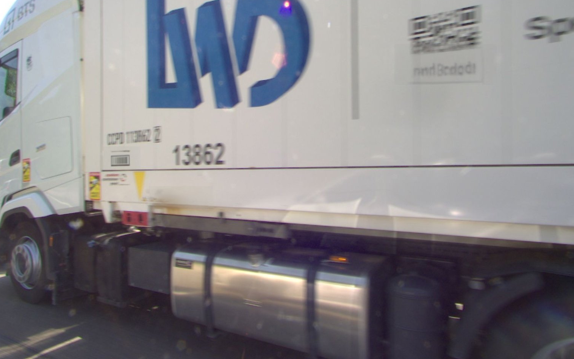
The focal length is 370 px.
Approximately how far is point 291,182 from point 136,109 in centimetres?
161

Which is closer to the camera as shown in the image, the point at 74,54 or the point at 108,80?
the point at 108,80

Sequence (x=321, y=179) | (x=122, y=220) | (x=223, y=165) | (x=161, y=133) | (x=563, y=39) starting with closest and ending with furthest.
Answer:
(x=563, y=39), (x=321, y=179), (x=223, y=165), (x=161, y=133), (x=122, y=220)

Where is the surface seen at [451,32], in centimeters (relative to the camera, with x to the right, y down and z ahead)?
(84, -73, 195)

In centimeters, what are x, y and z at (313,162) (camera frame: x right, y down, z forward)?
(16, -10, 231)

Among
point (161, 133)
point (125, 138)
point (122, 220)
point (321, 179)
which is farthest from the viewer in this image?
point (122, 220)

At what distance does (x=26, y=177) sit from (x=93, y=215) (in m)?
1.35

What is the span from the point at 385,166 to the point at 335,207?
0.38 m

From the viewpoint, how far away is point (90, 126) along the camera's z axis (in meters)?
3.44

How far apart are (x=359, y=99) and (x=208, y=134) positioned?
1.11 metres

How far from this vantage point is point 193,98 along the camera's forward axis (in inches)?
109

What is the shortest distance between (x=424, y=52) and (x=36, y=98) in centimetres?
394

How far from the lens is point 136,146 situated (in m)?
3.09

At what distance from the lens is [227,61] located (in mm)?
2602

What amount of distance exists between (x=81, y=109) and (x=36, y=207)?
1.25 meters

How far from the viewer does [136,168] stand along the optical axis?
3.09 metres

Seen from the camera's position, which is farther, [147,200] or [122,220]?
[122,220]

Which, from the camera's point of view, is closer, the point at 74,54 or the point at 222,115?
the point at 222,115

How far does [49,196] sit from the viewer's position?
3.94 metres

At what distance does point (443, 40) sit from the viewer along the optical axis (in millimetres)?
1962

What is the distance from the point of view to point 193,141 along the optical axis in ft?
9.16

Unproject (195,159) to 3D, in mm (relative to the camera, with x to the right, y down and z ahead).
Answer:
(-697, -143, 2781)

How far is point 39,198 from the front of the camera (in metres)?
3.99
